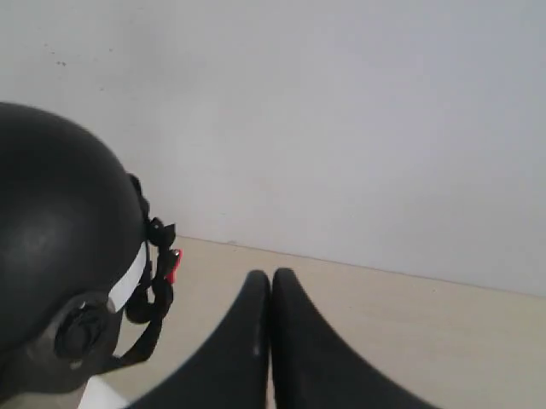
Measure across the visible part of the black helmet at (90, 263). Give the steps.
True size: about 15.7 cm
Endpoints: (90, 134), (90, 377)
Size in pixels = 377 - 134 = 243 px
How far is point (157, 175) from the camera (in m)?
0.768
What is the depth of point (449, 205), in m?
0.651
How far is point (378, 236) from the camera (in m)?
0.711
